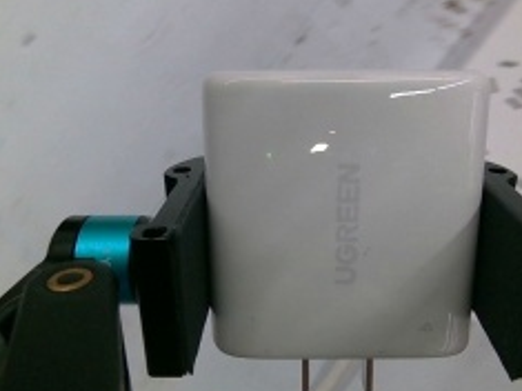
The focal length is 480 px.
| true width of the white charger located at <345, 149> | 2.0 in |
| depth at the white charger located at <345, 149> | 3.4 in |
